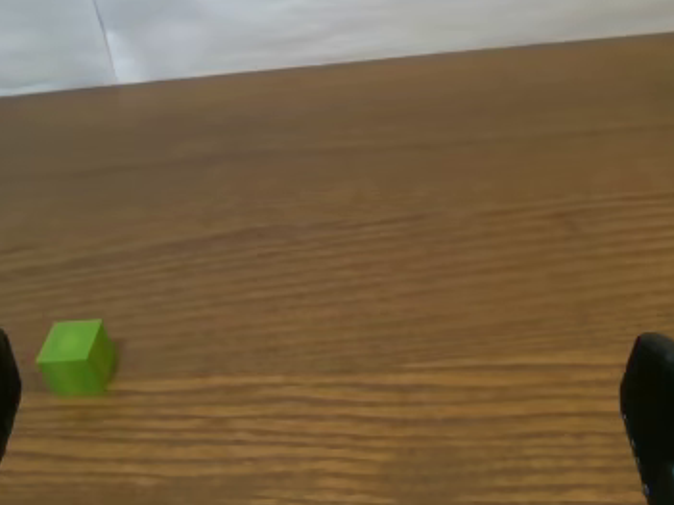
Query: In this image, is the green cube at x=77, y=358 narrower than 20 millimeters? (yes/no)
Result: No.
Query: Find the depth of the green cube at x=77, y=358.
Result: The depth is 313 millimeters.
